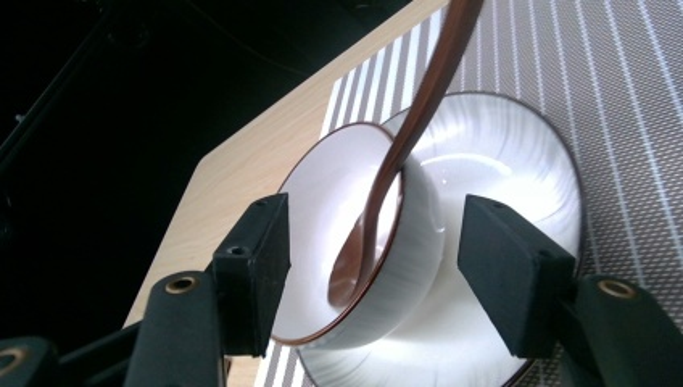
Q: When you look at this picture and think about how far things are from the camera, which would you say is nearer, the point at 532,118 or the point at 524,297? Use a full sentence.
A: Of the point at 524,297 and the point at 532,118, the one nearer the lens is the point at 524,297.
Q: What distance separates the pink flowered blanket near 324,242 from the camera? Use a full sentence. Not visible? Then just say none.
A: none
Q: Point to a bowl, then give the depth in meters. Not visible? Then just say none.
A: 321,213, 0.223 m
